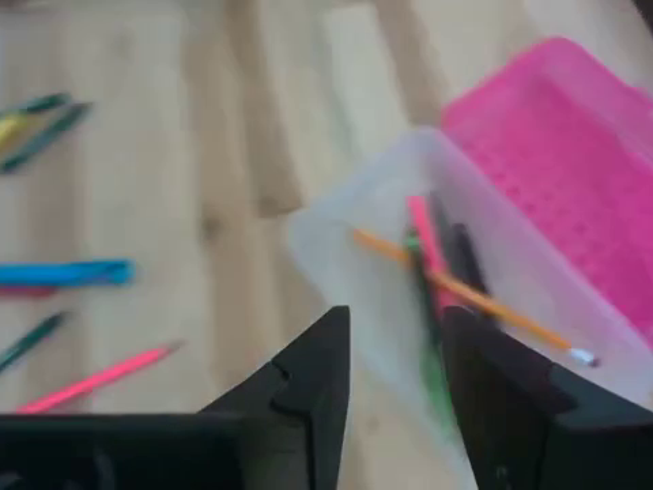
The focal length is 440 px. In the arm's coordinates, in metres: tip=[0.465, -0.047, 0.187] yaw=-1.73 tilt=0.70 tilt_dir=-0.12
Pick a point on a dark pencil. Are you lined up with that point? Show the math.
Dark pencil: pixel (49, 324)
Going straight down, the gripper lands at: (378, 375)
Offset right in the picture: about -0.231 m
Offset up in the picture: about 0.033 m
Picture right, in the arm's axes = (cos(yaw), sin(yaw)) = (cos(-1.73), sin(-1.73)) = (-0.159, -0.987)
Picture up, in the arm's axes = (-sin(yaw), cos(yaw)) = (0.987, -0.159)
Move = offset right * picture right + offset up * picture up = -0.231 * (-0.159, -0.987) + 0.033 * (0.987, -0.159) = (0.069, 0.223) m
New position = tip + move = (0.465, -0.047) + (0.069, 0.223) = (0.534, 0.176) m
Length of the move = sqrt(0.069^2 + 0.223^2) = 0.233 m
Lined up (within 0.02 m)? 0.233 >= 0.02, so no
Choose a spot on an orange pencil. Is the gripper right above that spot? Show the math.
Orange pencil: pixel (385, 247)
Going straight down, the gripper lands at: (378, 375)
Offset right in the picture: about 0.006 m
Offset up in the picture: about 0.087 m
Picture right, in the arm's axes = (cos(yaw), sin(yaw)) = (cos(-1.73), sin(-1.73)) = (-0.159, -0.987)
Picture up, in the arm's axes = (-sin(yaw), cos(yaw)) = (0.987, -0.159)
Move = offset right * picture right + offset up * picture up = 0.006 * (-0.159, -0.987) + 0.087 * (0.987, -0.159) = (0.085, -0.020) m
New position = tip + move = (0.465, -0.047) + (0.085, -0.020) = (0.550, -0.067) m
Length of the move = sqrt(0.085^2 + (-0.020)^2) = 0.087 m
Lined up (within 0.02 m)? 0.087 >= 0.02, so no
